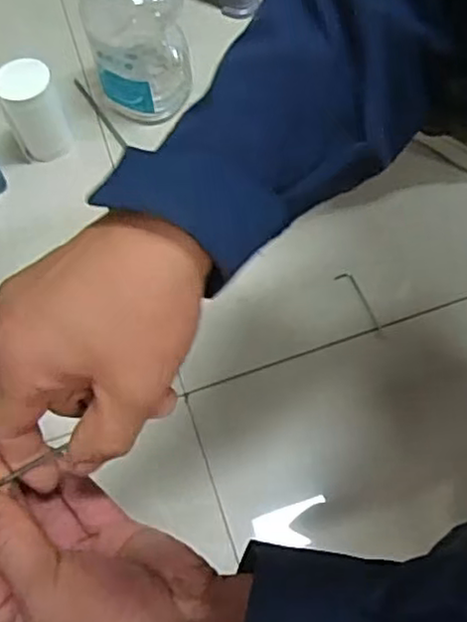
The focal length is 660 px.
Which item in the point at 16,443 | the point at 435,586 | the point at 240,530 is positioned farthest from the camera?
the point at 240,530

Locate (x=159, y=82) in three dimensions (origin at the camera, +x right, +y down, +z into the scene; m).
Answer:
(-0.101, -0.314, 0.895)

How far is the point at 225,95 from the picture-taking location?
30.3 cm

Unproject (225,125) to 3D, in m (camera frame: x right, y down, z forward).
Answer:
(-0.004, -0.084, 0.297)

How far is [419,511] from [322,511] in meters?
0.101

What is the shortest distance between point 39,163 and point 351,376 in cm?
49.2

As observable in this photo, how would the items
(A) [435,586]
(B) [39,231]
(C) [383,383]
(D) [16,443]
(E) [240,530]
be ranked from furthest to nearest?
(B) [39,231]
(C) [383,383]
(E) [240,530]
(D) [16,443]
(A) [435,586]

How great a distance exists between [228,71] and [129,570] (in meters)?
0.232

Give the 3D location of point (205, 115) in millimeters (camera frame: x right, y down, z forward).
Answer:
(-13, -91, 302)

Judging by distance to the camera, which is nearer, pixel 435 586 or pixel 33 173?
pixel 435 586

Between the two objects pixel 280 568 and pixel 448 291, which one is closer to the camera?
pixel 280 568

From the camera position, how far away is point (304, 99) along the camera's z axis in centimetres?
30.0

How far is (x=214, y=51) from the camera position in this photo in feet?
3.245

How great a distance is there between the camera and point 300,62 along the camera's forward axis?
0.302m

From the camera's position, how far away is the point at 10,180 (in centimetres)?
86.9

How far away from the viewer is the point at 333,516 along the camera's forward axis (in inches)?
27.44

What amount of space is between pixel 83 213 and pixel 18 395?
2.036 ft

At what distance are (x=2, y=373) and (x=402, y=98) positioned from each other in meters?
0.230

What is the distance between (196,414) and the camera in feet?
2.463

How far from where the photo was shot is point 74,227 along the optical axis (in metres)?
0.874

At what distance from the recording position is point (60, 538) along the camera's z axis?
13.99 inches

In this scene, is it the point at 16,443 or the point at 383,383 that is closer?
the point at 16,443

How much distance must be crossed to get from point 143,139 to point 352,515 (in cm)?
55.8
